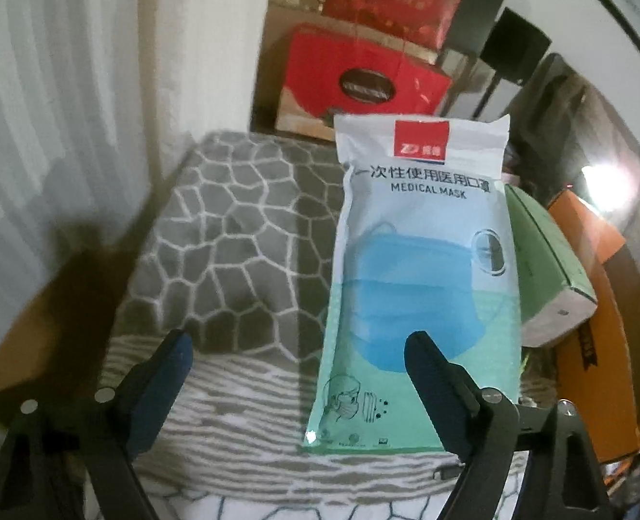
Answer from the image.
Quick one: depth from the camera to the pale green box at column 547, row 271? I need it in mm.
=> That's 173 mm.
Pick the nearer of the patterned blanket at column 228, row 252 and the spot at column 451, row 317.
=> The spot at column 451, row 317, by the look of it.
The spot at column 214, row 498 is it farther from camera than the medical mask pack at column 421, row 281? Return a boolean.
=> false
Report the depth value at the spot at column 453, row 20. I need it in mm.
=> It's 493 mm away.
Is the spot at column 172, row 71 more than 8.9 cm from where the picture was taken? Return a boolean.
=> true
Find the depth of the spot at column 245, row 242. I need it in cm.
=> Close to 22.2 cm.
